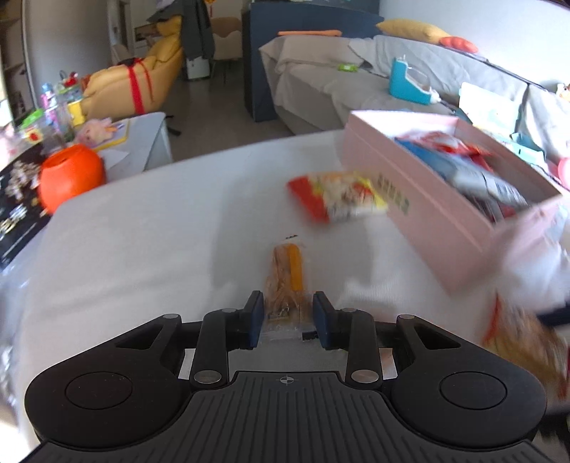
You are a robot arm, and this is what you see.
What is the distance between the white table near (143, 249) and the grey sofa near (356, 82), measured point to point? 112.5 centimetres
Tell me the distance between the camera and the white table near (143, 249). 20.1 centimetres
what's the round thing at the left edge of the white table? it's a shiny orange round object, a bit like a pumpkin or a ball.
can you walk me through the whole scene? a black two-fingered gripper is reaching over a white table, with a small orange and white packet between its fingertips. an open pink box with packets in it sits on the right, and a few more packets lie around the table. behind the table there's a room with a yellow chair and a grey sofa or bed with things on it.
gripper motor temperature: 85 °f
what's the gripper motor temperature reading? 85 °f
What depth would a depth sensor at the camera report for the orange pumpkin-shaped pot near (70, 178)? 34.5 centimetres
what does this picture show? it shows a robot gripper at a white table with colourful packets and an open box, in a room with seating in the background.
